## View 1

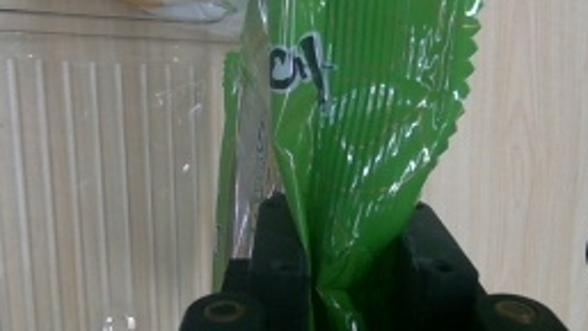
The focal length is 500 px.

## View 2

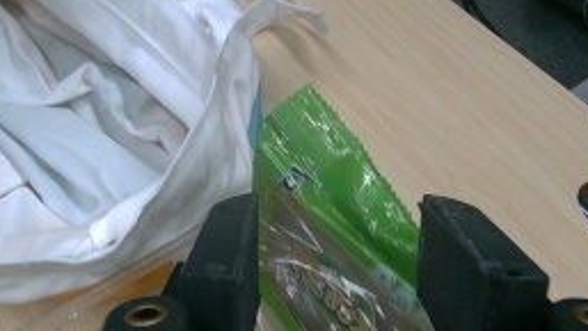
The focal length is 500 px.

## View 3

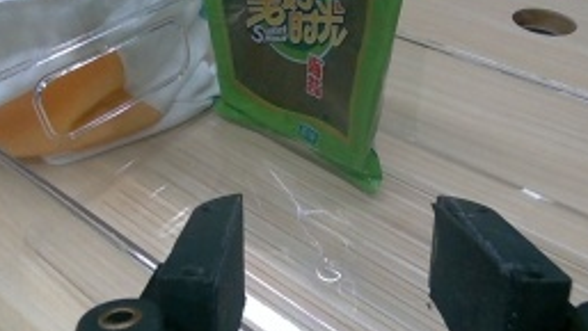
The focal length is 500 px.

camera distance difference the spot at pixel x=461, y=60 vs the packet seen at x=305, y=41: 132 mm
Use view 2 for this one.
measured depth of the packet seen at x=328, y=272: 187 mm
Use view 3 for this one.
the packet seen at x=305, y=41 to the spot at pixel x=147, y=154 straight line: 114 mm
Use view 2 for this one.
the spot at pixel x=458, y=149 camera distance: 384 mm
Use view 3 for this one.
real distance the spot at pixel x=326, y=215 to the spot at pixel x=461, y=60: 184 mm
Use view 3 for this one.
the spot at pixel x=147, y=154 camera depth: 282 mm
